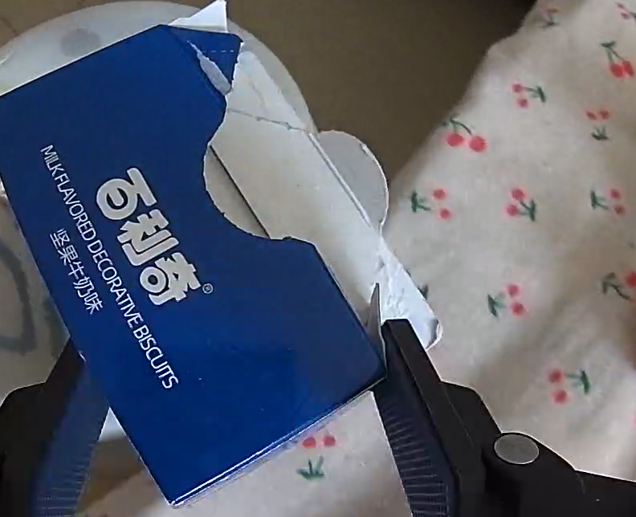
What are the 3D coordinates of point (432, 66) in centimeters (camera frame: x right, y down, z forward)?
(11.9, -19.0, 56.5)

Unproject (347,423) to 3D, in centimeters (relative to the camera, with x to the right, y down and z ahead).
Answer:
(0.9, 4.8, 16.7)

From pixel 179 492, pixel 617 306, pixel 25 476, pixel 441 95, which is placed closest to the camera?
pixel 25 476

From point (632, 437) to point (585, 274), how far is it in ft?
0.178

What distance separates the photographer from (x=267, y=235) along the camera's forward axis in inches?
4.49

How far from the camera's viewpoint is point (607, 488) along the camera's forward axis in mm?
77

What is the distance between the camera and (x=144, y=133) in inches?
4.52

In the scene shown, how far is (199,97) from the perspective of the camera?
12.0cm

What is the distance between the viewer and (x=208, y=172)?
0.115 m

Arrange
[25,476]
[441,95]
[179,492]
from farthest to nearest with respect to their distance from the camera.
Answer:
[441,95] > [179,492] > [25,476]

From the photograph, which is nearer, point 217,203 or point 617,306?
point 217,203

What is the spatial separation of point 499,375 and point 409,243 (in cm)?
5.0

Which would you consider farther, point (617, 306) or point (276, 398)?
point (617, 306)

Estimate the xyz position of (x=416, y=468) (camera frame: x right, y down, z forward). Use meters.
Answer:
(0.017, 0.035, 0.093)

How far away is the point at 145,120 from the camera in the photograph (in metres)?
0.116

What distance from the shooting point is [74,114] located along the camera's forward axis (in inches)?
4.49

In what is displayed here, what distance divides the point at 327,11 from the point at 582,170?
0.472m

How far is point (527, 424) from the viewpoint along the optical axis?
16.1cm

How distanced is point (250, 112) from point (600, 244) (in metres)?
0.124

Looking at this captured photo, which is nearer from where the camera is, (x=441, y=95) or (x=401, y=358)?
(x=401, y=358)

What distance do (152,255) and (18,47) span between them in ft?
0.611

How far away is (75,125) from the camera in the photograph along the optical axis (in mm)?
113

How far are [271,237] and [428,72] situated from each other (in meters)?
0.498
